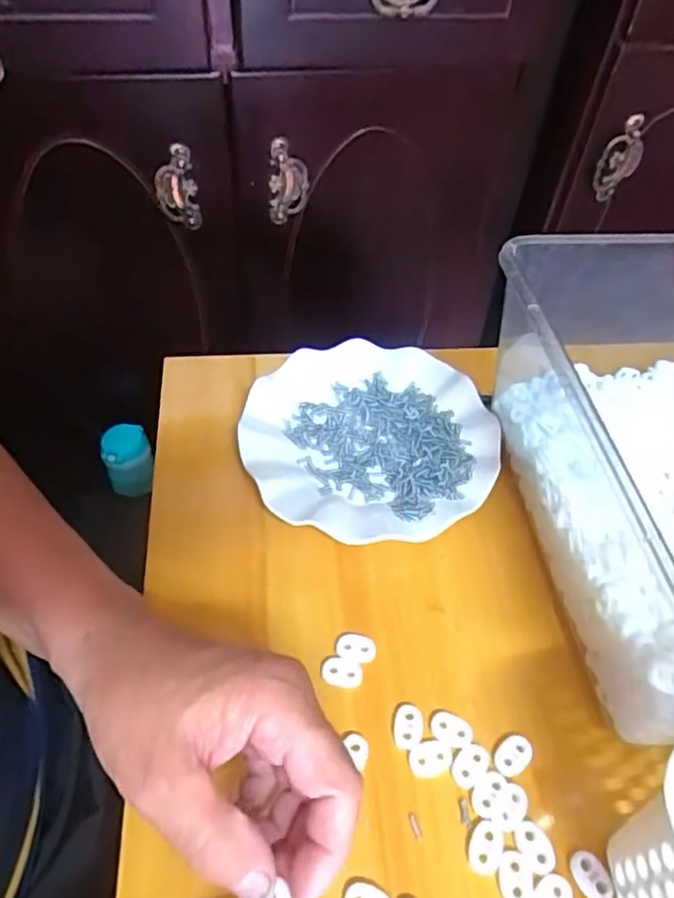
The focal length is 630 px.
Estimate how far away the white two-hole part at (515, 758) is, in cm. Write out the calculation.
Edge pixels: (512, 734), (512, 777)
Physical span ≈ 2.3 cm
Apparent span = 777 − 734 = 43 px
Distance = focal length × physical span ÷ apparent span = 630 × 2.3 ÷ 43 = 33.7 cm
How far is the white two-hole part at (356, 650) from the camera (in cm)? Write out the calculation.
Edge pixels: (335, 648), (376, 648)
Physical span ≈ 2.4 cm
Apparent span = 376 − 335 = 41 px
Distance = focal length × physical span ÷ apparent span = 630 × 2.4 ÷ 41 = 36.9 cm
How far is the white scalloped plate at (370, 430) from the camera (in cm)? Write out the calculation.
Edge pixels: (237, 442), (501, 442)
Physical span ≈ 19.5 cm
Apparent span = 501 − 237 = 264 px
Distance = focal length × physical span ÷ apparent span = 630 × 19.5 ÷ 264 = 46.5 cm
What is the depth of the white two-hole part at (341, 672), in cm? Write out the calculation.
Edge pixels: (320, 672), (363, 672)
Physical span ≈ 2.4 cm
Apparent span = 363 − 320 = 43 px
Distance = focal length × physical span ÷ apparent span = 630 × 2.4 ÷ 43 = 35.2 cm
